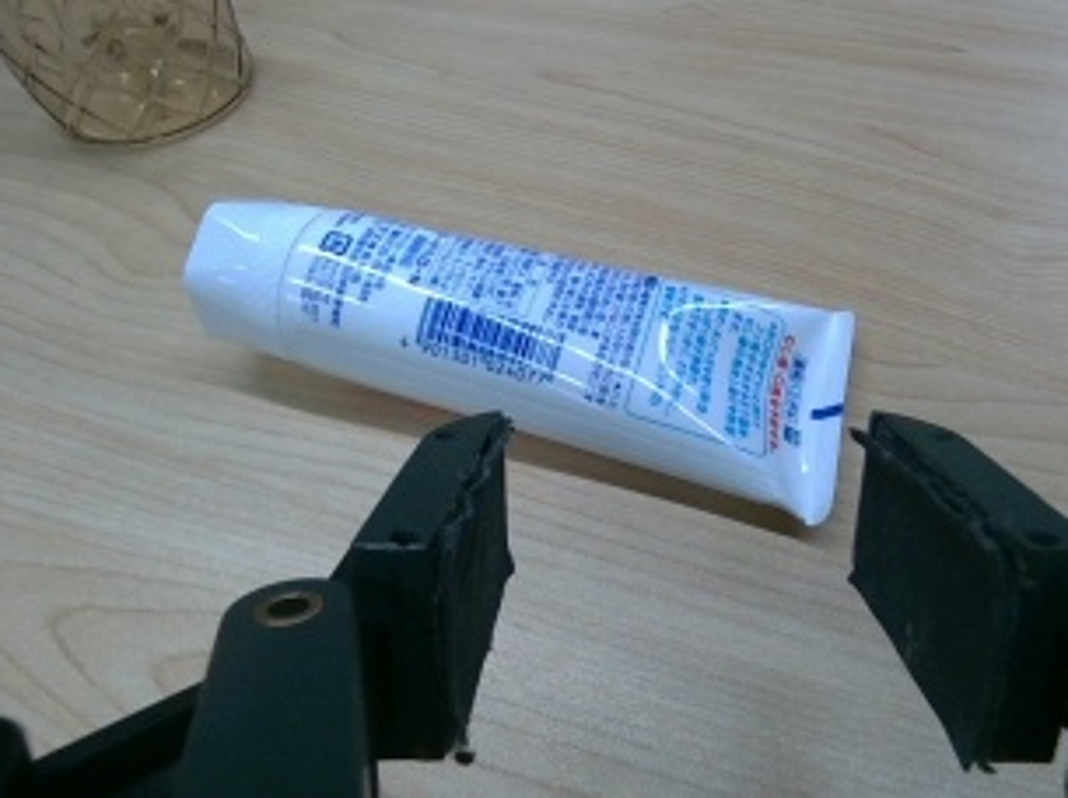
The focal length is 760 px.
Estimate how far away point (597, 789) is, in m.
0.140
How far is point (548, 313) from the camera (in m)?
0.169
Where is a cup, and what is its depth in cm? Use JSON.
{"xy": [131, 64], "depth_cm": 24.1}
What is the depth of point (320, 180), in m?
0.245
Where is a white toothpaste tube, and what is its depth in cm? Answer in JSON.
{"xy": [677, 376], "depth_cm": 16.8}
